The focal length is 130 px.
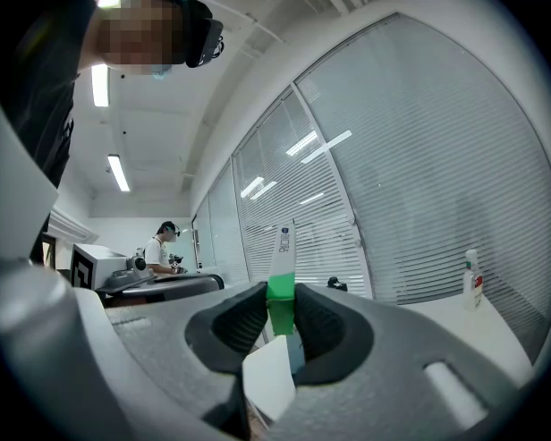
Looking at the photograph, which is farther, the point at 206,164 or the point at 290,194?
the point at 206,164

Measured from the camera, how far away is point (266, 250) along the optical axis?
1119 millimetres

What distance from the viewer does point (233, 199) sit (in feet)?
5.040

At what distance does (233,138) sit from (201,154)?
1665mm

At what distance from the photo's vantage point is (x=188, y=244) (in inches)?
140.03

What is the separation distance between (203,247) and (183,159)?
207.5 cm

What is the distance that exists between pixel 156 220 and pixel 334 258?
4523 mm

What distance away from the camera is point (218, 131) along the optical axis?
6.545 feet

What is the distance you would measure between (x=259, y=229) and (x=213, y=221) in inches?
51.25

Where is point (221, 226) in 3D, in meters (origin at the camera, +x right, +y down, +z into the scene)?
(-0.771, 0.091, 1.848)

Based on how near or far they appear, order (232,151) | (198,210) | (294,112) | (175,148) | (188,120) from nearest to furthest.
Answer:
(294,112) < (232,151) < (188,120) < (175,148) < (198,210)

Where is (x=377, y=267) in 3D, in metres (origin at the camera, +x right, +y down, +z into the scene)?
(0.471, 0.217, 0.518)

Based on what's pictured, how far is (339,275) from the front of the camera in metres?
0.665

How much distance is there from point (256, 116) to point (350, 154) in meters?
1.137

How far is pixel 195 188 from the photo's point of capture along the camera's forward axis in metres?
3.130

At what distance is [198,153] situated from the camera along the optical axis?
2.646m

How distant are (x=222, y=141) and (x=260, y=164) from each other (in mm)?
1207

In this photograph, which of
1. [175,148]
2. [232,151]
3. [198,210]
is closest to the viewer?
[232,151]

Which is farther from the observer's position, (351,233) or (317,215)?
(317,215)

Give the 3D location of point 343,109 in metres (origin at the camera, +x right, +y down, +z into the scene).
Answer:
(0.385, -0.631, 0.587)

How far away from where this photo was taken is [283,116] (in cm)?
94.4

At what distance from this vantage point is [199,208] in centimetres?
291.3

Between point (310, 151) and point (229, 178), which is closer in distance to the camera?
point (310, 151)
